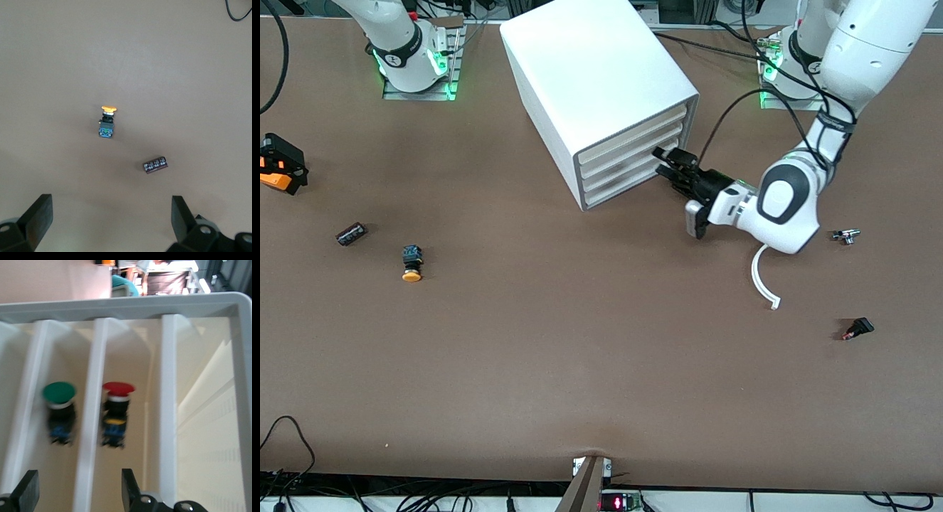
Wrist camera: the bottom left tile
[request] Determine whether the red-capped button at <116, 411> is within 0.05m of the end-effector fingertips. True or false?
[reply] false
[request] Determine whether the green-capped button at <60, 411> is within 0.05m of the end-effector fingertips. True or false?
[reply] false
